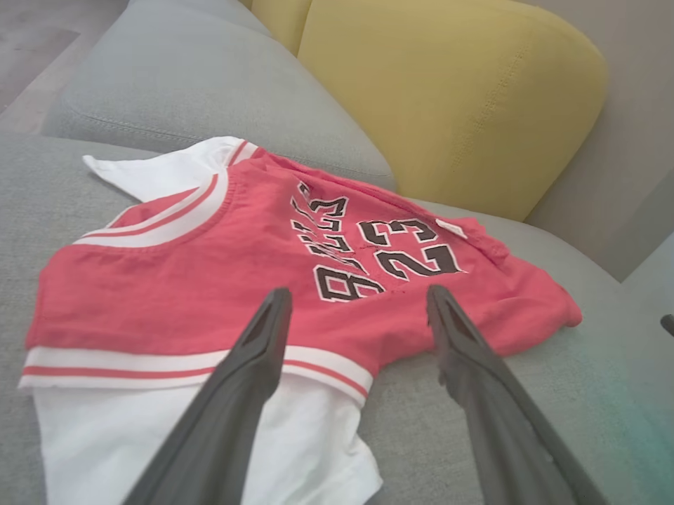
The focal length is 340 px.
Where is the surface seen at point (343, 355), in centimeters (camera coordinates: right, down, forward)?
(0.4, 5.5, 18.0)

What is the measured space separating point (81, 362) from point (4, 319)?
0.182ft

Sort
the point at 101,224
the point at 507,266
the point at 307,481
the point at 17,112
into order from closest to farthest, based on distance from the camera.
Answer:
the point at 307,481
the point at 101,224
the point at 507,266
the point at 17,112

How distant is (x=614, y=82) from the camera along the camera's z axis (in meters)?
0.655

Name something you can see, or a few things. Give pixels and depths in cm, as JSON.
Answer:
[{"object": "garment", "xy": [202, 294], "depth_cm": 19.9}, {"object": "yellow cushion", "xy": [455, 91], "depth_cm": 61.2}, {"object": "grey back cushion", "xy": [187, 70], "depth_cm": 62.1}]

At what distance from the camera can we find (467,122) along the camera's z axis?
1.953 ft

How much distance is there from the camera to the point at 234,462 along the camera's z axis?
0.063m

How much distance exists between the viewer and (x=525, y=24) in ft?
1.764

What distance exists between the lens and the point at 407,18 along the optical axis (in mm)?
770

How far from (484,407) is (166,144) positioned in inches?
20.87

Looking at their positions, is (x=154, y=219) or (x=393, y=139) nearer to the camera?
(x=154, y=219)

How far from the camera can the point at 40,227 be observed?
0.214 m

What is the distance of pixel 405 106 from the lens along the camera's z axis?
73.6cm

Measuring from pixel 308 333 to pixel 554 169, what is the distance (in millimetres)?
715

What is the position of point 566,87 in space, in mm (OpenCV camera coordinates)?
(399, -288, 574)

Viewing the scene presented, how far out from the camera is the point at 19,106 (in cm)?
104.4

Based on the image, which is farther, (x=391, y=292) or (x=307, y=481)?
(x=391, y=292)

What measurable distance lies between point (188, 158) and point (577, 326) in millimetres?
424
